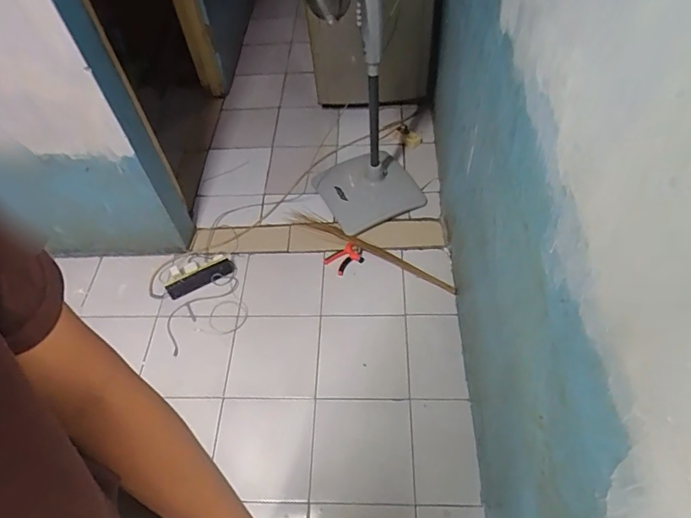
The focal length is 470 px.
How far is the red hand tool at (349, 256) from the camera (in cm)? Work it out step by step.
Opposite edges: (325, 265), (355, 245)
Actual span across the line of sight ≈ 13.7 cm
Span in pixels = √((355 - 325)² + (265 - 245)²) = 36 px
Distance = focal length · actual span / span in pixels = 470 · 13.7 / 36 = 178.9 cm
